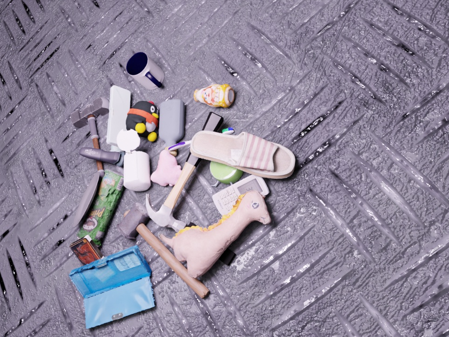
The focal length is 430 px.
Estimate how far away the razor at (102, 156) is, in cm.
130.3
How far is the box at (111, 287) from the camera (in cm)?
116.8
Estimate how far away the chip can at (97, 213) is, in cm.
125.6
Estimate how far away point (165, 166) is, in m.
1.161
